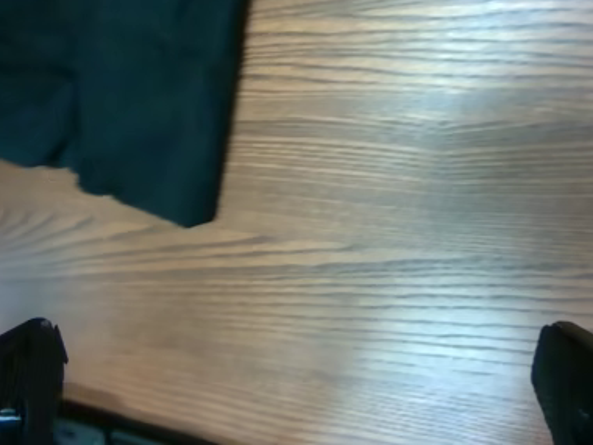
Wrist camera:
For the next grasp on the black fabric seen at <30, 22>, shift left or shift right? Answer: left
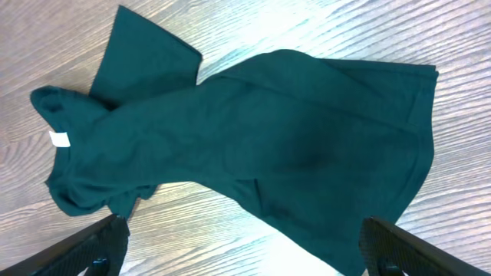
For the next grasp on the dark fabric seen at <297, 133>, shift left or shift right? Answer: right
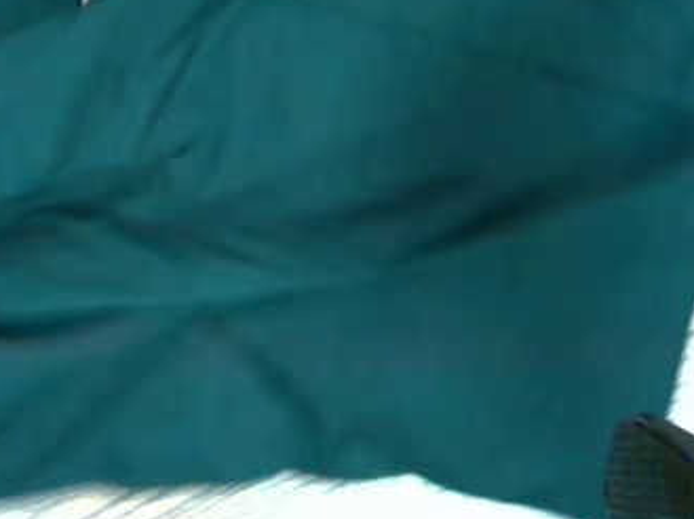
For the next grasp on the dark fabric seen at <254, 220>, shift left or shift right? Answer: left
